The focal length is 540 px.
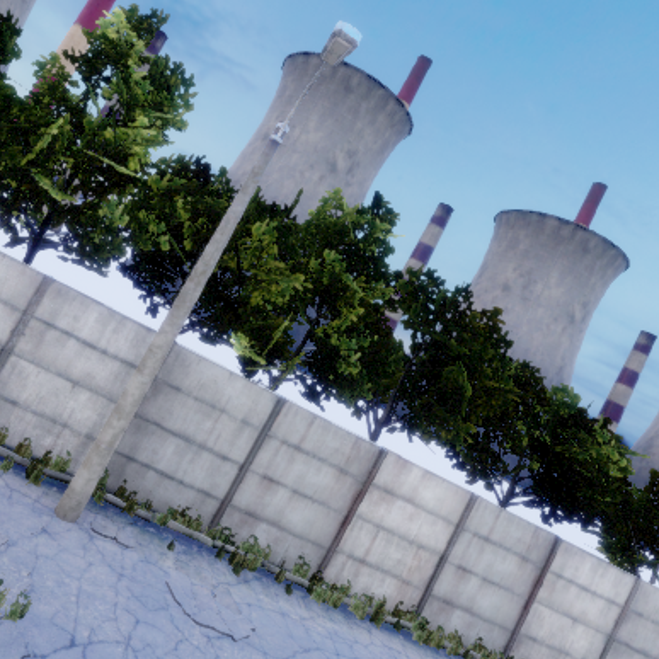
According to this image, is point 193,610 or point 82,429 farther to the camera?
point 82,429

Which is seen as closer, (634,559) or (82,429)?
(82,429)

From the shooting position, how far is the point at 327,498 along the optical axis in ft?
46.7

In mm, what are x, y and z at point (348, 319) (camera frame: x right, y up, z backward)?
(505, 384, -16560)

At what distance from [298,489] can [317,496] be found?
526 millimetres

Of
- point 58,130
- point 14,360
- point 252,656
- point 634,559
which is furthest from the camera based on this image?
point 634,559

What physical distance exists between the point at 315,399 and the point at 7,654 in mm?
10646

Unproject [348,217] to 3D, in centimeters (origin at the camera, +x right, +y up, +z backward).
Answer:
(55, 360, -1696)

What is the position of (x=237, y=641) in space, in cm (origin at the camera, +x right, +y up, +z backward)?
(-168, -544, -1026)

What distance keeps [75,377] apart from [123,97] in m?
7.47

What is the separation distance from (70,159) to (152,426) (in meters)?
7.55

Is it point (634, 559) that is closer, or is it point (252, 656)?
point (252, 656)

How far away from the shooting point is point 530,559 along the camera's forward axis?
16.4 metres

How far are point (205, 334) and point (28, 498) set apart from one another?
317 inches

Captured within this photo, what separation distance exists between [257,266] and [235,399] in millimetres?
4778

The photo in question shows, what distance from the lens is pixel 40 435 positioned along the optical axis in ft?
39.3

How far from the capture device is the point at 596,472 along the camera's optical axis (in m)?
22.2

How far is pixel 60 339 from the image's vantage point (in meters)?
11.8

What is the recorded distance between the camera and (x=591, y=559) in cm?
1701

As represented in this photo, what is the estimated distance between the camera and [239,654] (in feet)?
32.8

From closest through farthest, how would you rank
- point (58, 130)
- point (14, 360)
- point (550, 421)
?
point (14, 360)
point (58, 130)
point (550, 421)

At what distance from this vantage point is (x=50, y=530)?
1004cm

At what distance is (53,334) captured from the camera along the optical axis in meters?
11.8
